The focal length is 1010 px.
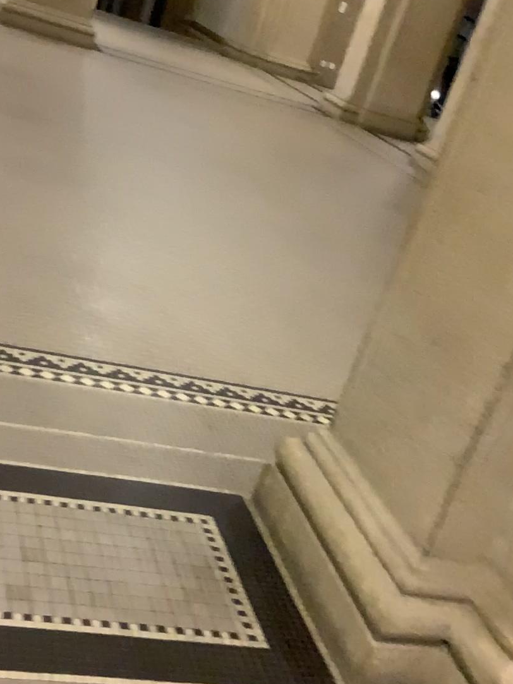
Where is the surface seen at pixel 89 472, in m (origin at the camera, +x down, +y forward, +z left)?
(0.33, 2.53, 0.42)

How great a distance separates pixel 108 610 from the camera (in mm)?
2060

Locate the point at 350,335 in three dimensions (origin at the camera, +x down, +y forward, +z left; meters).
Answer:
(-0.03, 4.26, -0.39)

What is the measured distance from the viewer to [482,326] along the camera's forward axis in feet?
6.57

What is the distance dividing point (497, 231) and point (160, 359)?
1.60 m

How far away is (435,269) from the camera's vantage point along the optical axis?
2.18 meters

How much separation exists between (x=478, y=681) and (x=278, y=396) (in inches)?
55.9

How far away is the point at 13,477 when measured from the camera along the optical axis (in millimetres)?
2381

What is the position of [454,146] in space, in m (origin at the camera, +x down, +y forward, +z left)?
(-0.42, 2.18, -0.42)

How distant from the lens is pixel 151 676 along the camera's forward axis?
1.90 meters

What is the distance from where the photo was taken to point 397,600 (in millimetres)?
2098

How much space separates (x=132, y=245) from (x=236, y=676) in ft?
8.94

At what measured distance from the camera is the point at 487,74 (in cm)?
209

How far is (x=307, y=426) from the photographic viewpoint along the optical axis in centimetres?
272

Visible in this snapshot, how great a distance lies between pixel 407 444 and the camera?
2193mm
